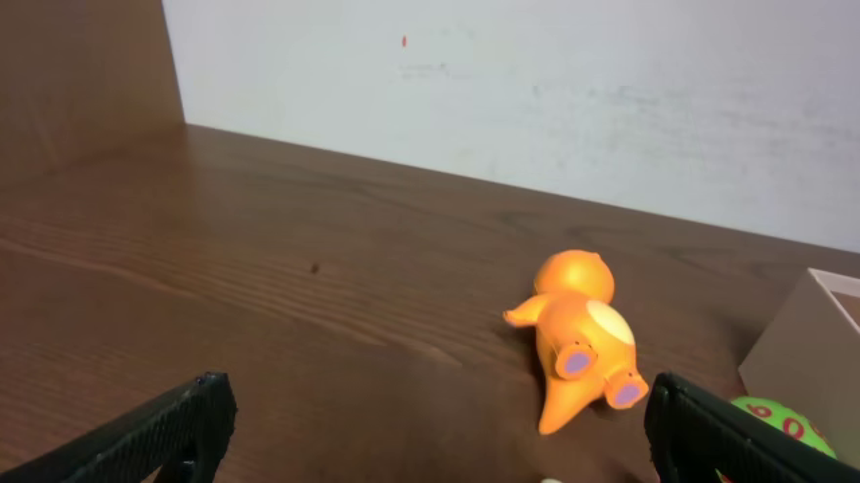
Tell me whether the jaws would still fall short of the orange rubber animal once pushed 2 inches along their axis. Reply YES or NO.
YES
